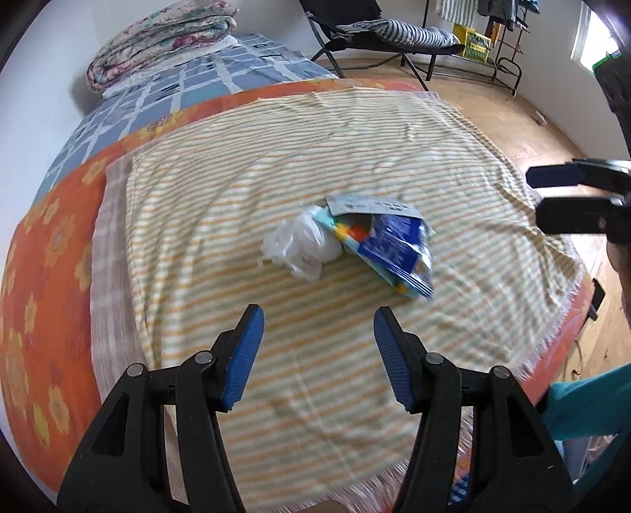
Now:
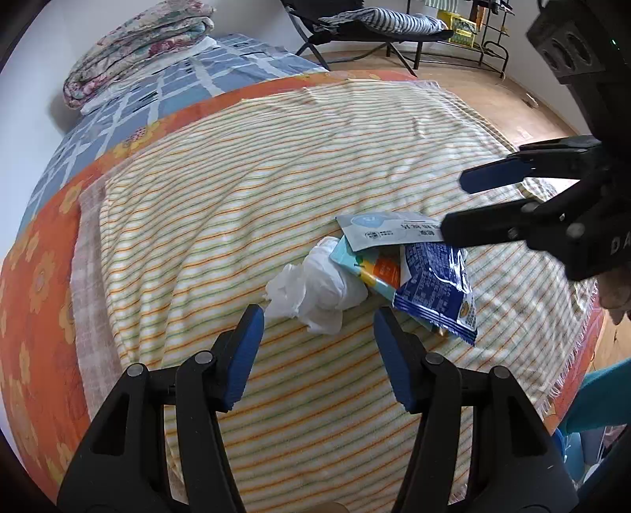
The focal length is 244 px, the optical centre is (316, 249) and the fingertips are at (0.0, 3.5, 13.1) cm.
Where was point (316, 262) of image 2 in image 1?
[302, 219]
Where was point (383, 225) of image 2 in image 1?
[360, 201]
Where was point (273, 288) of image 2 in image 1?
[268, 238]
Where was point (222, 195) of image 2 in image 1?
[235, 174]
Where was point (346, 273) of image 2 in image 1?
[324, 228]
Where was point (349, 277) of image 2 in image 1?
[326, 231]
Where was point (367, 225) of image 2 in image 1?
[347, 200]
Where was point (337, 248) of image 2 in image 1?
[320, 213]
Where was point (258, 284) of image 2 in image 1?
[258, 239]
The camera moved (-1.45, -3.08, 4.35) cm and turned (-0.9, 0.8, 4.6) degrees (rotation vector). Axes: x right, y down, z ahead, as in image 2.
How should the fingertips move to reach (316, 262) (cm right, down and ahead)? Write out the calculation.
Same point in image 1: (302, 219)
Lens distortion: small
Without the rotation = (302, 219) rotated by (0.9, -0.8, -4.6) degrees = (296, 216)
Parallax in y = 216 − 262 = -46 px
Pixels from centre = 216 − 249 = -33 px
Depth = (focal length × move down − pixels from centre × move ahead) ÷ parallax = (244 × (-3.08) − (-33) × 4.35) ÷ (-46) = (-751.52 − (-143.55)) ÷ (-46) = -607.97 ÷ (-46) = 13.2 cm
Right of the camera = (x − centre x) × depth ÷ focal length = (316 − 316) × 13.2 ÷ 244 = 0.0 cm
Down from the camera = (y − centre y) × depth ÷ focal length = (262 − 249) × 13.2 ÷ 244 = 0.7 cm
From the fingertips = (right, down, depth) − fingertips = (0.0, 0.7, 13.2) − (0.0, 3.5, 13.1) = (0.0, -2.8, 0.1) cm
Between the fingers? no
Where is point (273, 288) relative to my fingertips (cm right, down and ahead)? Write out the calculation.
Same point in image 1: (268, 238)
Lens distortion: small
Without the rotation = (268, 238) rotated by (0.9, -0.8, -4.6) degrees = (264, 238)
Parallax in y = 238 − 288 = -50 px
Pixels from centre = 238 − 249 = -11 px
Depth = (focal length × move down − pixels from centre × move ahead) ÷ parallax = (244 × (-3.08) − (-11) × 4.35) ÷ (-50) = (-751.52 − (-47.85)) ÷ (-50) = -703.67 ÷ (-50) = 14.1 cm
Right of the camera = (x − centre x) × depth ÷ focal length = (273 − 316) × 14.1 ÷ 244 = -2.5 cm
Down from the camera = (y − centre y) × depth ÷ focal length = (288 − 249) × 14.1 ÷ 244 = 2.3 cm
From the fingertips = (right, down, depth) − fingertips = (-2.5, 2.3, 14.1) − (0.0, 3.5, 13.1) = (-2.5, -1.2, 1.0) cm
Between the fingers? maybe
